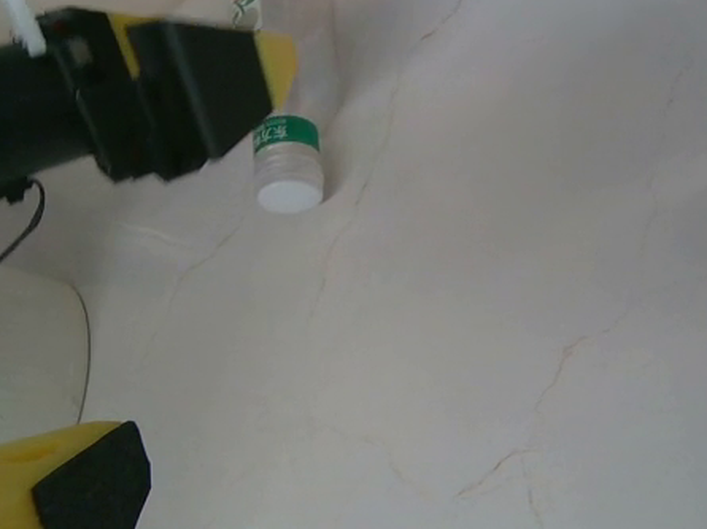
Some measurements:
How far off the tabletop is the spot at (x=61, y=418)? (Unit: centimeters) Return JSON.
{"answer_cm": 1.5}

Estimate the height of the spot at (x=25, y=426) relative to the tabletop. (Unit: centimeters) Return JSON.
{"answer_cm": 4.1}

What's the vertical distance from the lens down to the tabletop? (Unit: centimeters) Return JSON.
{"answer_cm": 25.0}

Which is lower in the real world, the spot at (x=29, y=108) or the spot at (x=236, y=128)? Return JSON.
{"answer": "spot at (x=236, y=128)"}

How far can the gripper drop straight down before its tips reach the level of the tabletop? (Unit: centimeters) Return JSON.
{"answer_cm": 16.9}

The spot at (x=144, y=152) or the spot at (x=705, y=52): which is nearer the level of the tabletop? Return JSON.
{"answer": "spot at (x=705, y=52)"}

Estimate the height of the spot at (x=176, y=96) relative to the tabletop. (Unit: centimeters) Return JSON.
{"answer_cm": 13.5}

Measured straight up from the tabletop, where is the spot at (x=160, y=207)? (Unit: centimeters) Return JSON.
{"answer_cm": 0.0}

